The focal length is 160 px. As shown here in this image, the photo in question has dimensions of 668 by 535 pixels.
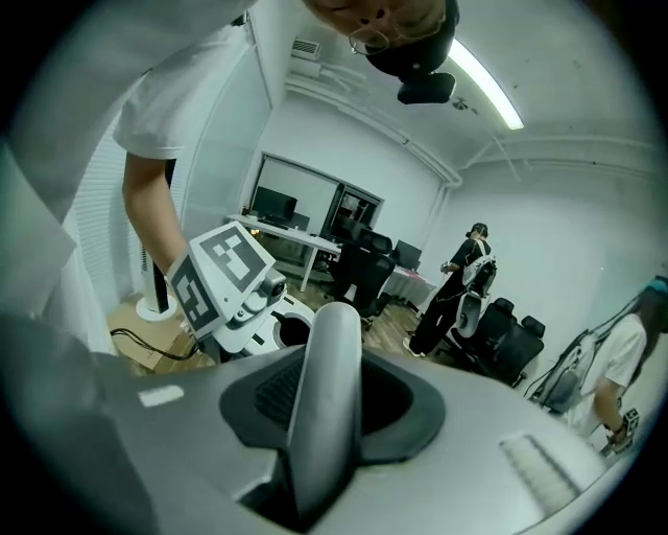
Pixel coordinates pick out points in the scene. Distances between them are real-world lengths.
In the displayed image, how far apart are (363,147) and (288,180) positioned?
1373 mm

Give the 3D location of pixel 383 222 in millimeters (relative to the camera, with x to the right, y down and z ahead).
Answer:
(939, -884, 2814)

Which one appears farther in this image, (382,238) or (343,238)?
(343,238)

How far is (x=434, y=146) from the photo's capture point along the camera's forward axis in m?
2.205

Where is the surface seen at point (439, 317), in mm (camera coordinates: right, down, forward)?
(1304, 586, 1679)

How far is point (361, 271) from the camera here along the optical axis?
1.402 m

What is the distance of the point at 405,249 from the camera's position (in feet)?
9.342

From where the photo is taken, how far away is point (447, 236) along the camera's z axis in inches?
107.19

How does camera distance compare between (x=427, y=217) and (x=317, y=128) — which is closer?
(x=317, y=128)

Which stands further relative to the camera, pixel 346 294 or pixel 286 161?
pixel 286 161

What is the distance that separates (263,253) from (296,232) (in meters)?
2.184

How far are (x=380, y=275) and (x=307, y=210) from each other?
184.6 cm

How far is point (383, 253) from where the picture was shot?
129.6cm

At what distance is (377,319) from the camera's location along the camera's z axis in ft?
7.696

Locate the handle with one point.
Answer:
(326, 418)

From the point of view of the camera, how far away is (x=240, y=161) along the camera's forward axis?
61.11 inches

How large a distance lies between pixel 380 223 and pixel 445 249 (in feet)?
4.619

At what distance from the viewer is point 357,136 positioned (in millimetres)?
2146
